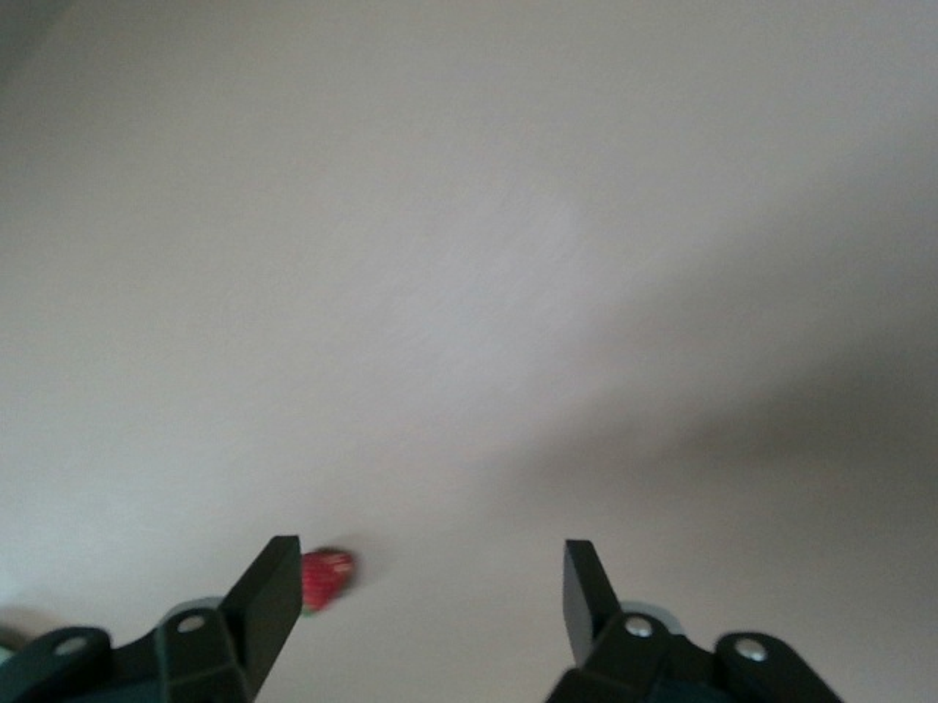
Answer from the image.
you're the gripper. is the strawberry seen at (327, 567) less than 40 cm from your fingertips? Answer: Yes.
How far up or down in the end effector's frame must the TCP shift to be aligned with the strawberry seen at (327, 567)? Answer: 7.6 cm down.
